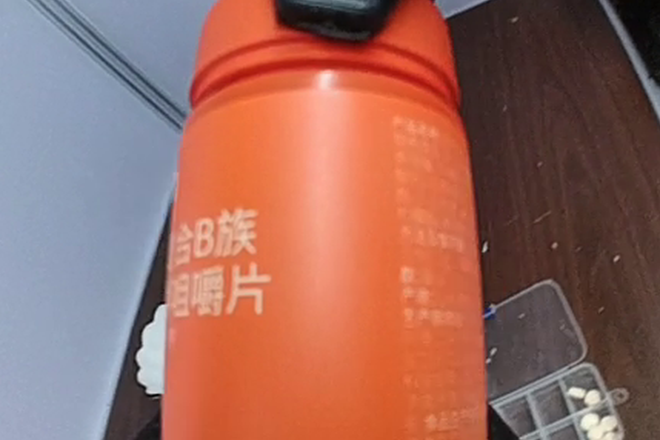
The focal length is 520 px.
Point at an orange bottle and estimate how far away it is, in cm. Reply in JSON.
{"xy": [325, 348], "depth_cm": 5.7}
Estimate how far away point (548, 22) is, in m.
0.550
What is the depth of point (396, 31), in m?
0.073
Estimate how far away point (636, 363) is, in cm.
29.4
